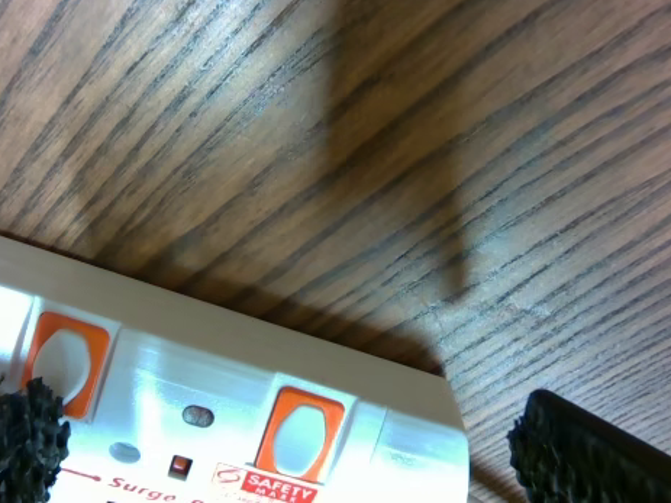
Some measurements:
Q: Locate the socket with one point.
A: [170, 361]
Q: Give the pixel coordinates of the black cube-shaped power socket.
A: Not in frame.
